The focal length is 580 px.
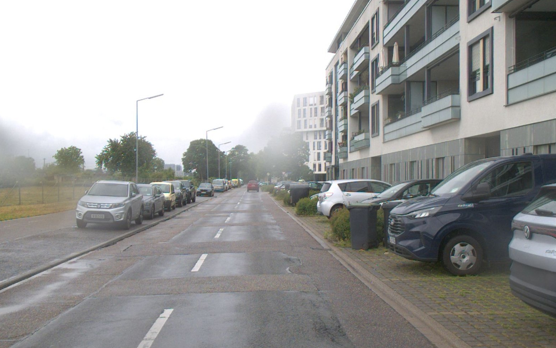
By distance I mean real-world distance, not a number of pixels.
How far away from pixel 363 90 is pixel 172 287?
43.1 meters

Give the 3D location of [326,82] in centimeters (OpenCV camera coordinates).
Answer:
(650, -1174, 7850)

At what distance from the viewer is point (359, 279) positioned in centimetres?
982

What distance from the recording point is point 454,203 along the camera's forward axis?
9652 mm

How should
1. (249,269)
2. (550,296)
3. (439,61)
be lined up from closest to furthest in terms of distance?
(550,296) → (249,269) → (439,61)

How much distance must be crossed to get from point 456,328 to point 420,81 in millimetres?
34250

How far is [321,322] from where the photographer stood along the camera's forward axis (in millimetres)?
6317

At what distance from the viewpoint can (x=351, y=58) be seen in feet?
199

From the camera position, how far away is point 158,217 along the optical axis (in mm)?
28345

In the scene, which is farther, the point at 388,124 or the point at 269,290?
the point at 388,124

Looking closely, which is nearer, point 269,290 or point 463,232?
point 269,290

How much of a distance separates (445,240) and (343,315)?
3780 mm

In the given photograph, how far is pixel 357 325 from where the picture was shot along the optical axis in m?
6.31

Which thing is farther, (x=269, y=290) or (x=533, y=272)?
(x=269, y=290)

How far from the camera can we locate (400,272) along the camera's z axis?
33.9 ft

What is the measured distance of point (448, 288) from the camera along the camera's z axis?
28.5ft

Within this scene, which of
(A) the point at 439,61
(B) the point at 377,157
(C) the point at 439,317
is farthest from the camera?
(B) the point at 377,157

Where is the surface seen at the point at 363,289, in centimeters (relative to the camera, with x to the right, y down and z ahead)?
(130, 167, 882)

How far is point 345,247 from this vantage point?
46.9 feet

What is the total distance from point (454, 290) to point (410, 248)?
159cm

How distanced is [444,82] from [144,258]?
30.6 meters

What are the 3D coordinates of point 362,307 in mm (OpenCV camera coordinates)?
(1068, 1605, 7333)

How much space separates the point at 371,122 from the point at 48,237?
118 ft
